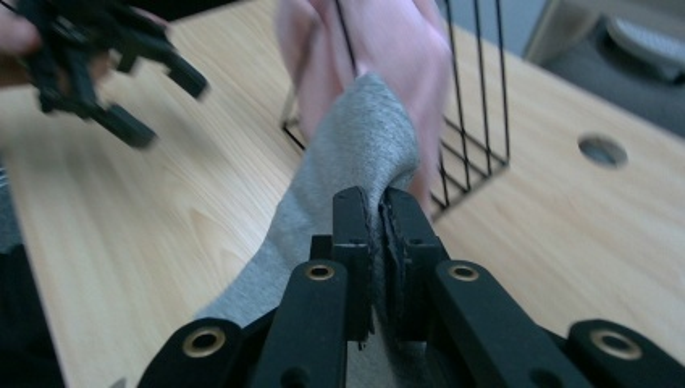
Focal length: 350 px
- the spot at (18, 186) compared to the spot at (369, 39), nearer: spot at (369, 39)
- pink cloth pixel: (380, 49)
